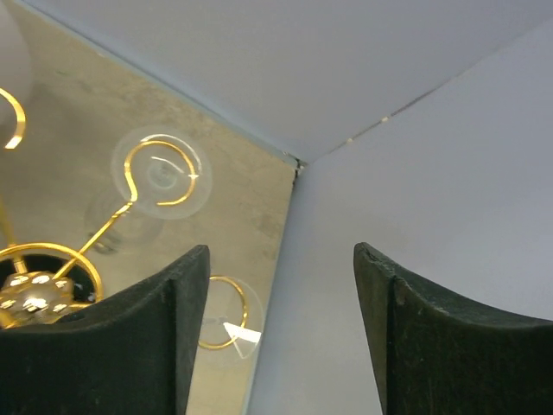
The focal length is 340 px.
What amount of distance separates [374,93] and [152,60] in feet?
1.258

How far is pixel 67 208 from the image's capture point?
463 millimetres

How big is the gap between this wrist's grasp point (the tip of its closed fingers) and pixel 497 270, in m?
0.293

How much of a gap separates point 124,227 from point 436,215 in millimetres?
435

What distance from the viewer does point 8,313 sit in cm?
14.8

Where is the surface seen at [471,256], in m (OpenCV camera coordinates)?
(0.207, 0.049, 0.369)

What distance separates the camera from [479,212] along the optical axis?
38.2 cm

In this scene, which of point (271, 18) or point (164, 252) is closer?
point (271, 18)

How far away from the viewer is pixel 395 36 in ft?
1.535

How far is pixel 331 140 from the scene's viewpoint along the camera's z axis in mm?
682

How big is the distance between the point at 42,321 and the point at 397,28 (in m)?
0.503

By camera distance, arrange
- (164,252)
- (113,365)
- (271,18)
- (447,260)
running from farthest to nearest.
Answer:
(164,252) > (271,18) > (447,260) > (113,365)

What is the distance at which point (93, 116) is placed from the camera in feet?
1.692

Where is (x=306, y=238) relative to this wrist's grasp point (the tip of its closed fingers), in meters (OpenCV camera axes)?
(0.047, 0.034, 0.495)

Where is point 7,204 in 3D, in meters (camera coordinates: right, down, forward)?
(-0.349, -0.010, 0.425)

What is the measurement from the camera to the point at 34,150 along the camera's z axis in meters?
0.458

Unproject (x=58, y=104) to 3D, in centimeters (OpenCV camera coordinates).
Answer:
(-32.8, -15.8, 49.1)

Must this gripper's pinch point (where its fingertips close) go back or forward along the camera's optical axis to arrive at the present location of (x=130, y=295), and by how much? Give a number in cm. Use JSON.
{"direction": "back", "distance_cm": 5.9}

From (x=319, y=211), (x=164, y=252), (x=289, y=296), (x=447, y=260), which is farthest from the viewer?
(x=319, y=211)

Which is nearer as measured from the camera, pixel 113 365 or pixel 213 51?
pixel 113 365

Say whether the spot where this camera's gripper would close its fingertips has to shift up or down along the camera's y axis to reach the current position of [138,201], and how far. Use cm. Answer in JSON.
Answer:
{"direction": "up", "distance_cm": 2.3}

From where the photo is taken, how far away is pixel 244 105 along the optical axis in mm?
638

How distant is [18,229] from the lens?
42.4 cm

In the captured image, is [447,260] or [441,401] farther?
[447,260]

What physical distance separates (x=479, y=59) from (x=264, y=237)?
43.8 centimetres

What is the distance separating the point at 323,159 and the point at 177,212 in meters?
0.528

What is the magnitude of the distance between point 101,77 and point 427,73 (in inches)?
20.08
